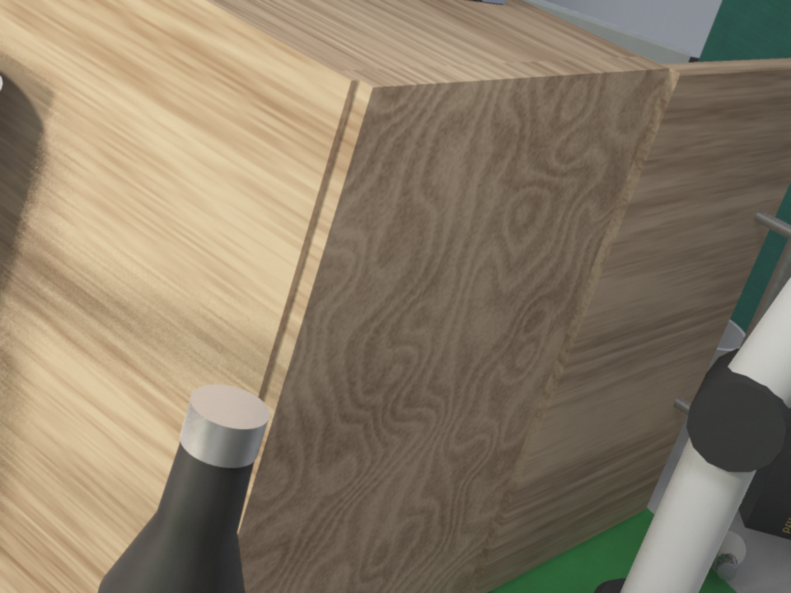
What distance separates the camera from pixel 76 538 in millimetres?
690

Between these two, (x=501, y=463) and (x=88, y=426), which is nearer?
(x=88, y=426)

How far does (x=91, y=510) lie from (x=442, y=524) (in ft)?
0.665

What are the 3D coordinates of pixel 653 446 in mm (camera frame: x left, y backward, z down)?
(-176, -967, 102)

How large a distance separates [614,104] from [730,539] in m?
0.399

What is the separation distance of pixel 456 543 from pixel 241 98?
33.9 cm

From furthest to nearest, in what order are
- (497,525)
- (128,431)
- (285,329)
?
(497,525), (128,431), (285,329)

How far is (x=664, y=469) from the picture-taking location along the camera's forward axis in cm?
108.9

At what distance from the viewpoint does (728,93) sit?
77.7cm

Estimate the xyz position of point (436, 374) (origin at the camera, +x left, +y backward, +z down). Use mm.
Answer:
(-20, -692, 38)

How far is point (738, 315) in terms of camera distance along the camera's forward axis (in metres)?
3.213

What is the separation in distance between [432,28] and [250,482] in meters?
0.222

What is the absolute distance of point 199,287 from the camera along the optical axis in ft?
1.998

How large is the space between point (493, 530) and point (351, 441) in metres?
0.209

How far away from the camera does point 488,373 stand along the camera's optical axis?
2.414 ft

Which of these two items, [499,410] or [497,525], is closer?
[499,410]

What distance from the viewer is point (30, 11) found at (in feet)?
2.134

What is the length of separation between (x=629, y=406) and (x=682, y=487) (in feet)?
0.352

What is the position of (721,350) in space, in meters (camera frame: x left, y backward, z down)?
(-0.239, -1.042, 0.040)

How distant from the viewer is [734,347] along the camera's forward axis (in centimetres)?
108.8

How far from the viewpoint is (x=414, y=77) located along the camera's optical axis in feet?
1.862

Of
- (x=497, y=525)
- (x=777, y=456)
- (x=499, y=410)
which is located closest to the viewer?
(x=499, y=410)
